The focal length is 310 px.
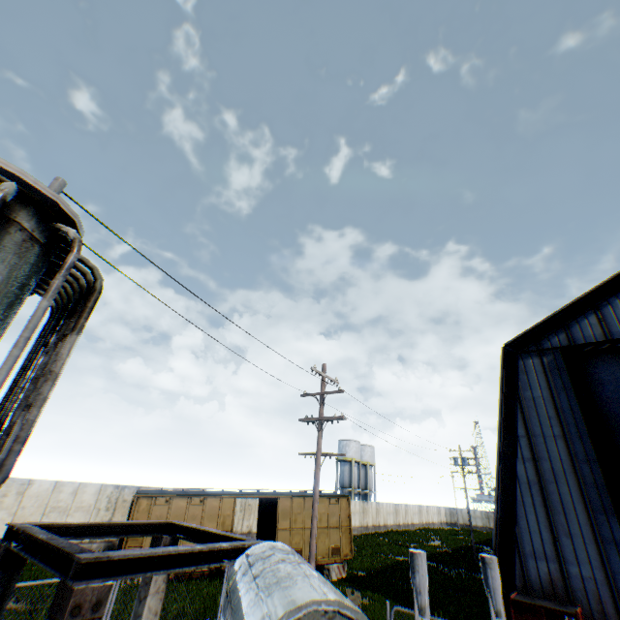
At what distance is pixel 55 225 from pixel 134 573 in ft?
11.5

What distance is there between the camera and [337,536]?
19.1 metres

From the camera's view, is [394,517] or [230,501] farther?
[394,517]

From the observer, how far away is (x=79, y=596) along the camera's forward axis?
2.64 metres

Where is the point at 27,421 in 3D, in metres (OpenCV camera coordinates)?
(-2.63, 1.04, 2.88)

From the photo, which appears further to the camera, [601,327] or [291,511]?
[291,511]

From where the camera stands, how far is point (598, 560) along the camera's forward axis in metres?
11.1

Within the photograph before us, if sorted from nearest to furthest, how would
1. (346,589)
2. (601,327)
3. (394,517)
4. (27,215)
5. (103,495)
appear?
(27,215) → (601,327) → (346,589) → (103,495) → (394,517)

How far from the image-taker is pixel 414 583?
2646mm

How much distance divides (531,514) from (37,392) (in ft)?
55.5

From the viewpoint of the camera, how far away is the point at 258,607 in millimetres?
1722

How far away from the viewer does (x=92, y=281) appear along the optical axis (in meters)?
3.77

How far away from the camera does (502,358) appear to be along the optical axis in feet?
50.8

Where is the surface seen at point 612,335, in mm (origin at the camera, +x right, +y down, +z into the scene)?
(13359, 1133, 13680)

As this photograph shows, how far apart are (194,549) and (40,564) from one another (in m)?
1.47

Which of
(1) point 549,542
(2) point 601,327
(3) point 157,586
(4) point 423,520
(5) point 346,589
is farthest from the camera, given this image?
(4) point 423,520

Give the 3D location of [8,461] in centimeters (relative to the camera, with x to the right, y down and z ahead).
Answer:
(-265, 133, 272)

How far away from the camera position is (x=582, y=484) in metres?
12.2

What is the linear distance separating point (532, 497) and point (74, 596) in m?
16.1

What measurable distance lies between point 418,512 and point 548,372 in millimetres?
53742

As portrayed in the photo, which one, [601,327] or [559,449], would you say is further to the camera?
[601,327]

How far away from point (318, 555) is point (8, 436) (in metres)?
20.3

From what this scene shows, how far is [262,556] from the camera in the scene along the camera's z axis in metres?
2.53
